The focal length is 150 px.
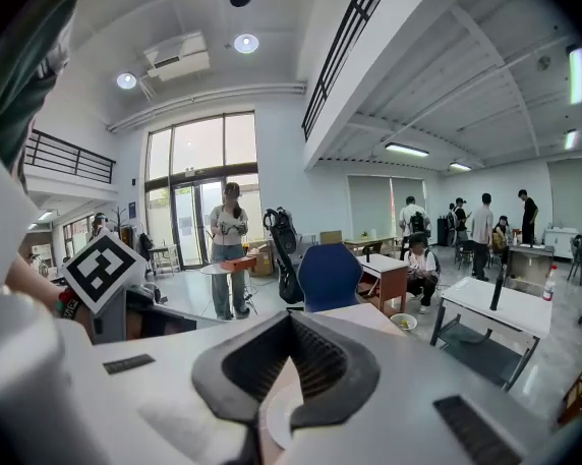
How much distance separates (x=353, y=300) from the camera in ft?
3.085

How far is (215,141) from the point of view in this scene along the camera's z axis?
11.691ft

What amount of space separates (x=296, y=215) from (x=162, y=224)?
3665 millimetres

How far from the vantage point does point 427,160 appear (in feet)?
10.319

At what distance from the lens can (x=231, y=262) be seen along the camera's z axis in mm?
1188

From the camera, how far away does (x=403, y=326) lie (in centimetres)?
121.7

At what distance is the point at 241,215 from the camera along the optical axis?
1721 millimetres

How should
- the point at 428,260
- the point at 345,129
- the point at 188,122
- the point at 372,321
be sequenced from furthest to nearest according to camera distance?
1. the point at 188,122
2. the point at 345,129
3. the point at 428,260
4. the point at 372,321

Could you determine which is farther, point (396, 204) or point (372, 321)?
point (396, 204)

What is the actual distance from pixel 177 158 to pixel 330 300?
4.912 meters

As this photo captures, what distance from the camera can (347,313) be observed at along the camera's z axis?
480mm

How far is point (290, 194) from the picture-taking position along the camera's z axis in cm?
364.2

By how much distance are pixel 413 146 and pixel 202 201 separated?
16.405 ft

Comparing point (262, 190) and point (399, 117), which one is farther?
point (262, 190)

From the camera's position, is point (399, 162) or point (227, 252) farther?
point (399, 162)

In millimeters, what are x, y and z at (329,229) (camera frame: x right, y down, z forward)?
(965, -77, 3802)

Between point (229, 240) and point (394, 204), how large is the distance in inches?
175.76

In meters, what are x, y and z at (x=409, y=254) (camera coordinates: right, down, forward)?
(1.517, 0.284, 1.658)

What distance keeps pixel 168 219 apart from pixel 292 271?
412.0 cm

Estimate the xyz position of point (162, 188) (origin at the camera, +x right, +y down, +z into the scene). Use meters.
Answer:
(-3.525, -1.205, 3.422)

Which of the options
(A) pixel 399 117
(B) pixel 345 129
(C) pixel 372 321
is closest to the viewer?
(C) pixel 372 321

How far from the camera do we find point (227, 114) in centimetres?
351.5

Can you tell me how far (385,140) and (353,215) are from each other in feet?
6.534
